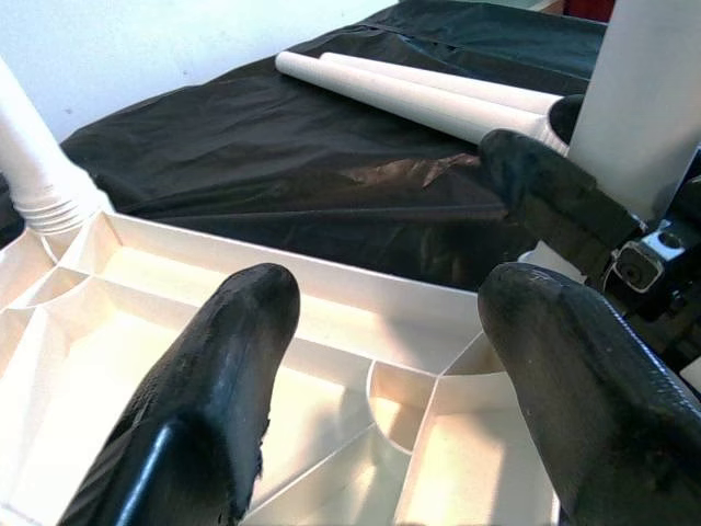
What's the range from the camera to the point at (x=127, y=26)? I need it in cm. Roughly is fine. 57 cm
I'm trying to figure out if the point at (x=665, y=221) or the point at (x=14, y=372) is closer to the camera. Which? the point at (x=665, y=221)
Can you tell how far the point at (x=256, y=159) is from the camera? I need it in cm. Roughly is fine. 40 cm
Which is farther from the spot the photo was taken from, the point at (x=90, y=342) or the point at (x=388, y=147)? the point at (x=388, y=147)
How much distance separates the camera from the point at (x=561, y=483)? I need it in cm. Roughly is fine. 7 cm
